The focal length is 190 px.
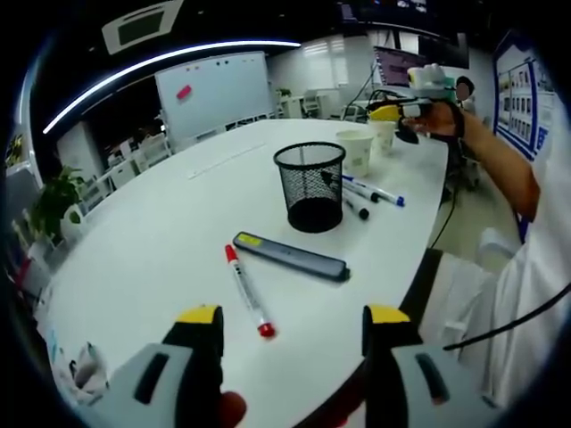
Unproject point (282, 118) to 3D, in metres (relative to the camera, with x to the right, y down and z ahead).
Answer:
(-0.218, -2.305, 3.958)

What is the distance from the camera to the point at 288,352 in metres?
0.13

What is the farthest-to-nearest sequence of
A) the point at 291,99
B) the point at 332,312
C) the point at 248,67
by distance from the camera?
the point at 291,99 → the point at 248,67 → the point at 332,312

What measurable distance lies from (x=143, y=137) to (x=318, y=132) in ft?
20.40

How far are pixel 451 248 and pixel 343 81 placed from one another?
184.37 inches

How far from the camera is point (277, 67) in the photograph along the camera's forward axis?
465.5cm

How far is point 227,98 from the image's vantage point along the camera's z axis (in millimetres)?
1154

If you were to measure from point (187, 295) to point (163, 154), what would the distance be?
10.714 feet

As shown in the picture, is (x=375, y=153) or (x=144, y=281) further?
(x=375, y=153)

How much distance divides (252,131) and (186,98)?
644 mm

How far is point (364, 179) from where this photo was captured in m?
0.34

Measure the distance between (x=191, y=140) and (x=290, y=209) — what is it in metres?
1.26

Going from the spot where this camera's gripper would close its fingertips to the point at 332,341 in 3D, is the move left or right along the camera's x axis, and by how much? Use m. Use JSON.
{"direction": "right", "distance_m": 0.038}

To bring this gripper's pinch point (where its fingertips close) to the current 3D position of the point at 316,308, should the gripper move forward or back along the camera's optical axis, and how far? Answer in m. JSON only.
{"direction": "forward", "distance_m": 0.043}

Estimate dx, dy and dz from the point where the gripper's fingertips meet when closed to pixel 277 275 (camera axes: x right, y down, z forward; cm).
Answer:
(-1.4, 1.6, 8.1)

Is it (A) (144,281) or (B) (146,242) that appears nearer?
(A) (144,281)

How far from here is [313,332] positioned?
0.15 m

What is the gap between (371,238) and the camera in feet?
0.74

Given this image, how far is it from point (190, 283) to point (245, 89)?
1.50m

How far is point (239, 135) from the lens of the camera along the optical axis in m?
0.89

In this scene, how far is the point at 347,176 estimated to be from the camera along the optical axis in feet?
1.09

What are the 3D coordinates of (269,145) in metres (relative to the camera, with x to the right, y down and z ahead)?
(-0.075, -0.245, 0.613)

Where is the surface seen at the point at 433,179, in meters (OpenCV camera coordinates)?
(0.302, -0.079, 0.312)

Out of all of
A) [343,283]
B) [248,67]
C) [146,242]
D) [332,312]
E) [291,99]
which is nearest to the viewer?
[332,312]

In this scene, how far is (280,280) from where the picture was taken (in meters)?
0.20

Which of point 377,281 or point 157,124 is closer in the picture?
point 377,281

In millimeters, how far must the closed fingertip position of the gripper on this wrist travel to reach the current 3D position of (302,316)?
60
